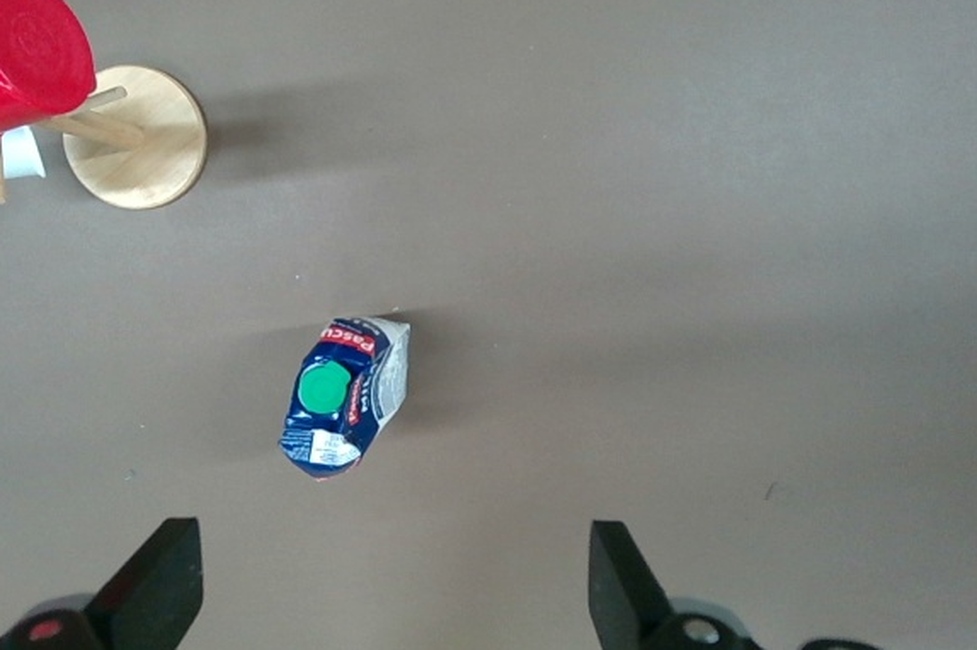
**Does the green lid measure less than 0.6 in in width? (yes/no)**
no

**Right or left: which way would the green lid need to move to be horizontally centred in the frame?**
right

